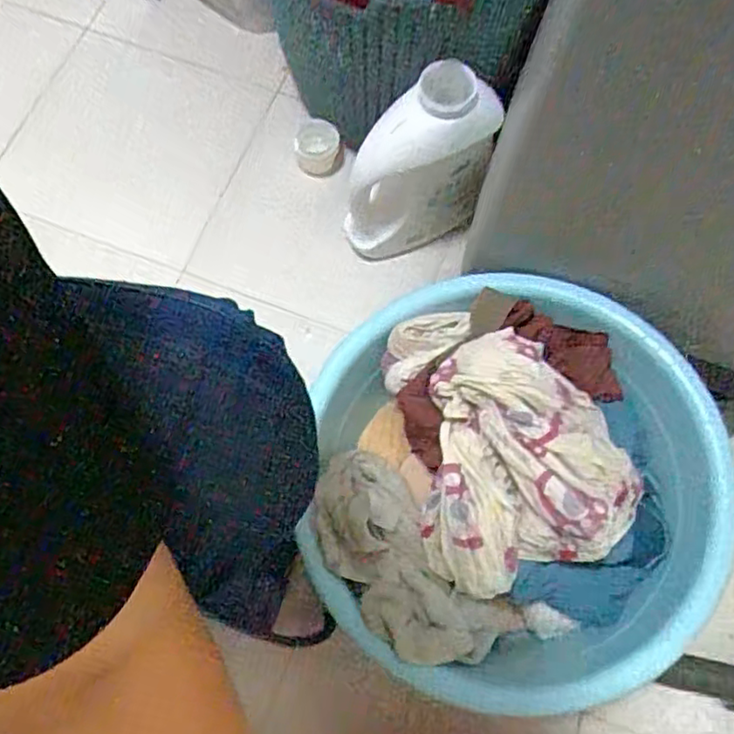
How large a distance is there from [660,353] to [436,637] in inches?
12.65

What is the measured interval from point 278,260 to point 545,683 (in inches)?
25.79

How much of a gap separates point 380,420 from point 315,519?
0.616 feet

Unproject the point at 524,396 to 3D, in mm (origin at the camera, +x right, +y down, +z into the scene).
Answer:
(131, 25, 541)

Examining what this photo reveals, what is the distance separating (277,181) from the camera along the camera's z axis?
0.90 meters

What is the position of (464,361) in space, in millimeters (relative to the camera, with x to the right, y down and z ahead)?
(85, -5, 567)

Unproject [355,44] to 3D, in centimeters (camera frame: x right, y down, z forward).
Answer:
(-1.3, -36.7, 73.4)

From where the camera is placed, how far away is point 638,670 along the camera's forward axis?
1.701 feet

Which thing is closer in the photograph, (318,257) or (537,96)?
(537,96)

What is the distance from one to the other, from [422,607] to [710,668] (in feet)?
1.12

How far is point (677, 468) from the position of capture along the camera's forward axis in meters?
0.59

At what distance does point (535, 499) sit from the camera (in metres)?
0.52

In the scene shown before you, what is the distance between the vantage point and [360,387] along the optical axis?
69.0cm

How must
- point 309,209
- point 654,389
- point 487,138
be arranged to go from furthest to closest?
point 309,209 → point 487,138 → point 654,389

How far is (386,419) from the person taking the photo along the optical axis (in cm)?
71.8

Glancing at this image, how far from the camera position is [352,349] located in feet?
2.13

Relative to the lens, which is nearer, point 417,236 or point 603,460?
point 603,460

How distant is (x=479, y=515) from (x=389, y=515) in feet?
0.27

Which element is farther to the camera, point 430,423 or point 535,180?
point 535,180

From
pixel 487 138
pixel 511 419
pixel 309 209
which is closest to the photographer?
pixel 511 419

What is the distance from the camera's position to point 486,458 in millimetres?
562

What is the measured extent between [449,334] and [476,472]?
0.486ft

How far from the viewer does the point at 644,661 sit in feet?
1.70
